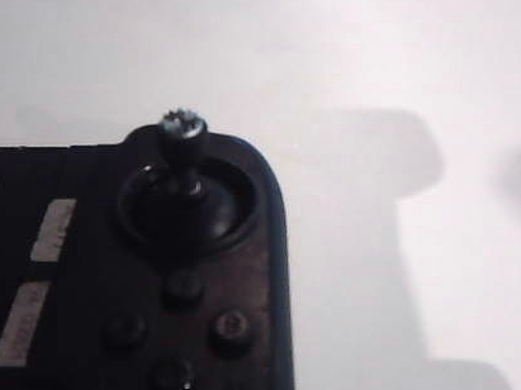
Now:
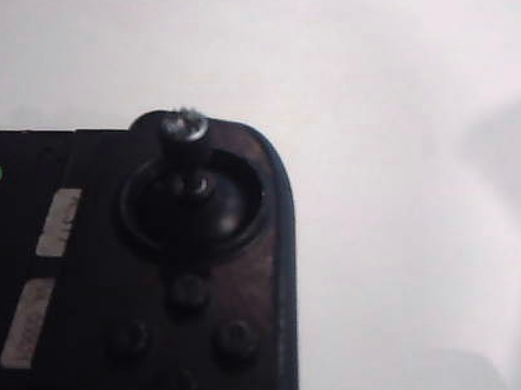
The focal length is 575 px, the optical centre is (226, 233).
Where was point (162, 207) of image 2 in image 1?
moved
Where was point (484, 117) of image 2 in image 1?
out of view
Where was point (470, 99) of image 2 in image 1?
out of view
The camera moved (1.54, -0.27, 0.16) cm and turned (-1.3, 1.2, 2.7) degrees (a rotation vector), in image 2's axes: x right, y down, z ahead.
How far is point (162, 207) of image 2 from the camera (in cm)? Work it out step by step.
In image 1: it moved, so can't triangulate
Depth ≈ 11.1 cm
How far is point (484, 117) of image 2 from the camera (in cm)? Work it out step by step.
In image 1: out of view, so can't triangulate
Depth ≈ 17.5 cm
